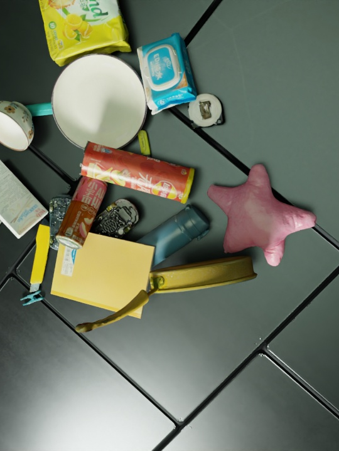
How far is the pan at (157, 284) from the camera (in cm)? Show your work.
Endpoints: (76, 325), (253, 268)
Real size ~ 33.4 cm
Apparent size = sqrt((253 - 76)**2 + (325 - 268)**2) = 186 px
Focal length ~ 580 px
Depth = focal length * real size / apparent size = 580 * 33.4 / 186 = 104.2 cm
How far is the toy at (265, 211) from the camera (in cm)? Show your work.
Endpoints: (208, 188), (281, 259)
Real size ~ 19.2 cm
Apparent size = sqrt((281 - 208)**2 + (259 - 188)**2) = 102 px
Depth = focal length * real size / apparent size = 580 * 19.2 / 102 = 109.2 cm
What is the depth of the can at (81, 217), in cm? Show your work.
Endpoints: (96, 179), (67, 246)
Real size ~ 14.7 cm
Apparent size = sqrt((96 - 67)**2 + (246 - 179)**2) = 73 px
Depth = focal length * real size / apparent size = 580 * 14.7 / 73 = 116.8 cm
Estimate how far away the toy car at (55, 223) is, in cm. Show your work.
Endpoints: (66, 194), (51, 248)
Real size ~ 11.7 cm
Apparent size = sqrt((66 - 51)**2 + (248 - 194)**2) = 56 px
Depth = focal length * real size / apparent size = 580 * 11.7 / 56 = 121.2 cm
